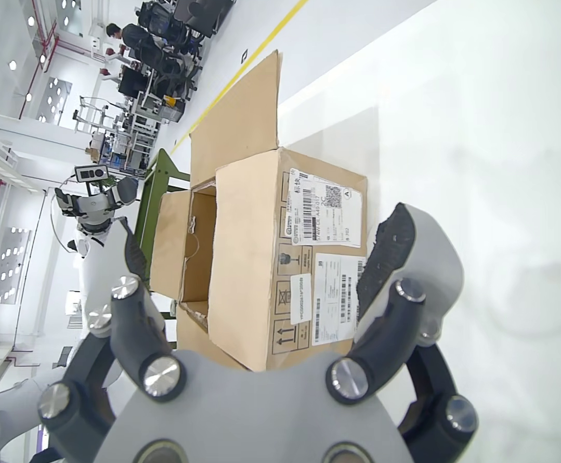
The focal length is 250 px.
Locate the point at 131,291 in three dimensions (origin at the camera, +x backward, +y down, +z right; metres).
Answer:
(-0.076, 0.019, -0.047)

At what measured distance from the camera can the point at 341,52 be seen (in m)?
1.261

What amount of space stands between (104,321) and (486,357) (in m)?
0.311

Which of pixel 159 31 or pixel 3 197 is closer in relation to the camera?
pixel 159 31

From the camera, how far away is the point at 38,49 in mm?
4568

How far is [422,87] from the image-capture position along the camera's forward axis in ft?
0.971

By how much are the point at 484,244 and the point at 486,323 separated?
7.4 cm

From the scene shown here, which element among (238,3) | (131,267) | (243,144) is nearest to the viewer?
(131,267)

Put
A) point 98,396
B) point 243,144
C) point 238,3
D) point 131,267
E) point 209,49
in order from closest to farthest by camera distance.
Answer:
point 98,396
point 131,267
point 243,144
point 238,3
point 209,49

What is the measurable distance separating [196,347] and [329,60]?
1.556m

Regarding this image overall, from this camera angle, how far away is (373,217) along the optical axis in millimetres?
348

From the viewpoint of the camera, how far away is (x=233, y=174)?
0.308m

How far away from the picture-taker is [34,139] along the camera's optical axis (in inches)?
157.82

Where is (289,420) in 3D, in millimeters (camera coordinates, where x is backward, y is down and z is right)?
(-54, 39, 2)

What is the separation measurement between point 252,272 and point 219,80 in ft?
10.201

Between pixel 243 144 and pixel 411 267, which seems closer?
pixel 411 267

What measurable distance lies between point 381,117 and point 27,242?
7.358m

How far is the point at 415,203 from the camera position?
0.302 m

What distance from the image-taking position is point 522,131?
217 mm

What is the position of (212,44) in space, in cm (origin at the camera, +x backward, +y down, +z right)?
(-322.7, -271.4, -100.1)

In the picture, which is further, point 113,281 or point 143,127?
point 143,127

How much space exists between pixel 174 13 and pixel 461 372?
3989 millimetres

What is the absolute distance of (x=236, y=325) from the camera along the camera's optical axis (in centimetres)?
28.5
